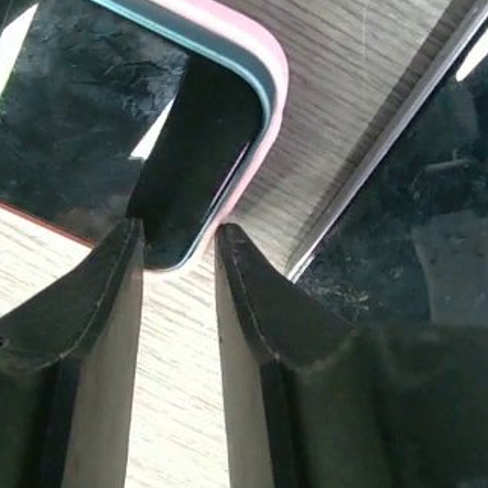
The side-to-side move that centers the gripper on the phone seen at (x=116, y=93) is 1.2 cm left.
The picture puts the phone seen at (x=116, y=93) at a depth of 12.2 cm.
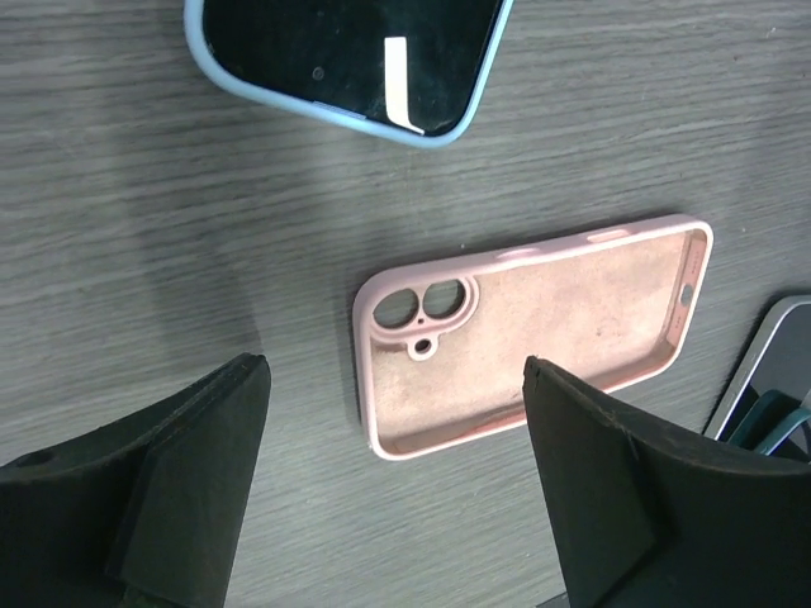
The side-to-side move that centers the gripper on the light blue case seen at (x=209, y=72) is 4.0 cm left.
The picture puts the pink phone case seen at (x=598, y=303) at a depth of 20.5 cm.
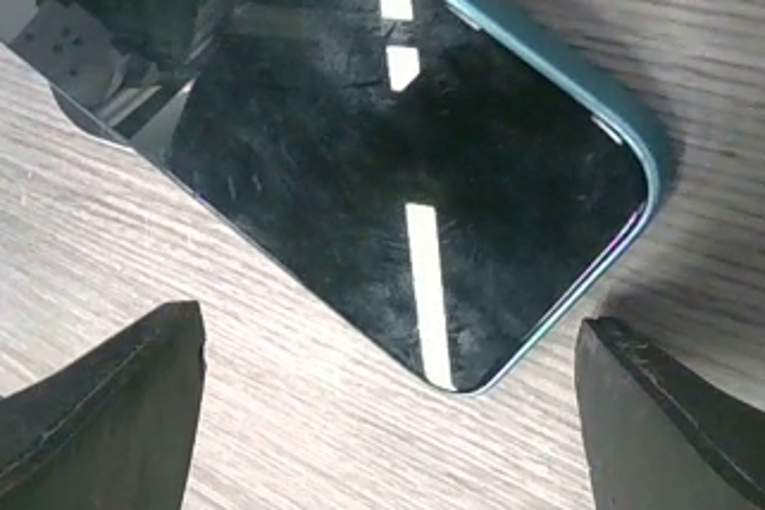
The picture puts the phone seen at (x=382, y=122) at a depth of 14.2 cm.
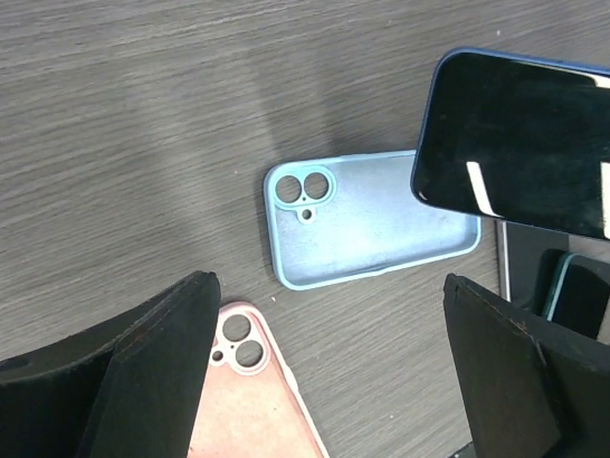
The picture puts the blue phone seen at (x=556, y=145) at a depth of 18.0 cm.
